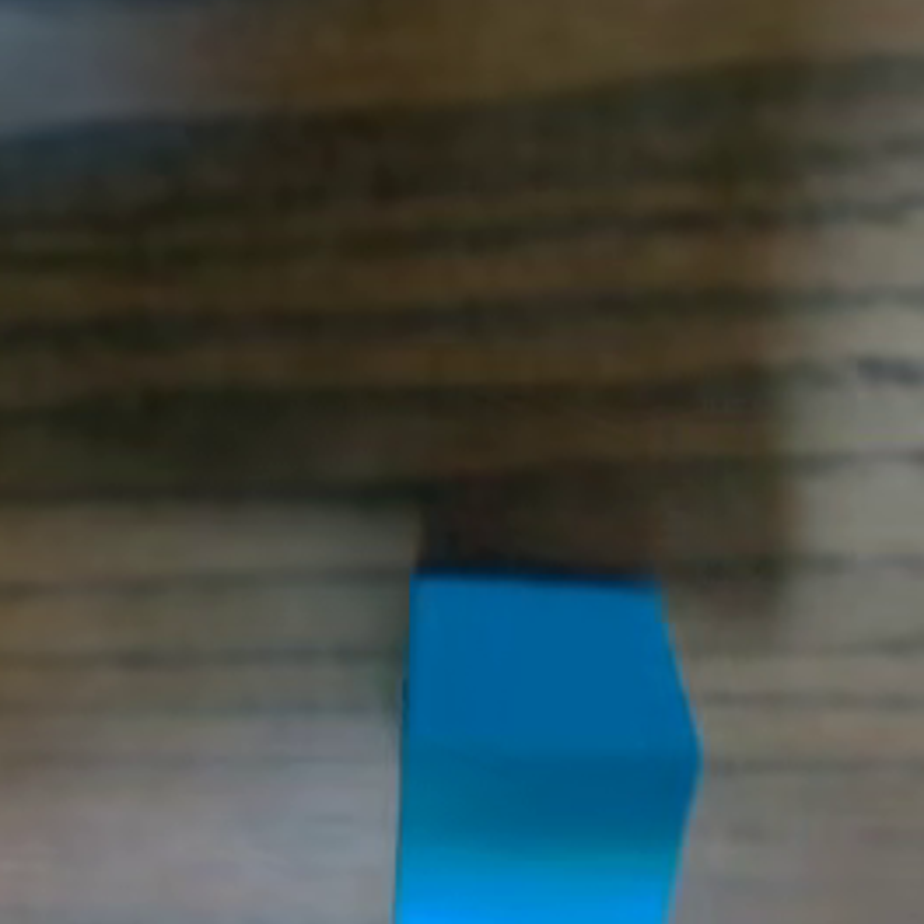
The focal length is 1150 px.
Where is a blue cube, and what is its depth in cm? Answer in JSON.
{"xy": [544, 764], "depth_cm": 9.9}
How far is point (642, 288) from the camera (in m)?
0.103
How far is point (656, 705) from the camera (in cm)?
10.4
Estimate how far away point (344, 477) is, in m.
0.114
